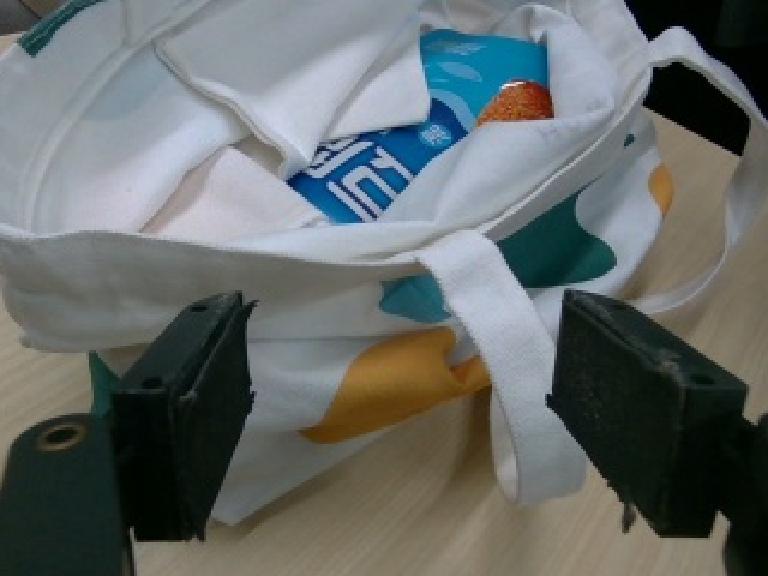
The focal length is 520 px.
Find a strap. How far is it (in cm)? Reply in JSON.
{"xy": [536, 452], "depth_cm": 14.8}
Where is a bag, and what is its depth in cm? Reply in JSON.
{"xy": [154, 106], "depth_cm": 20.6}
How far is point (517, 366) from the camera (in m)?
0.143
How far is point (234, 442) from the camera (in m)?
0.089
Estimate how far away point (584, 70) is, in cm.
23.2
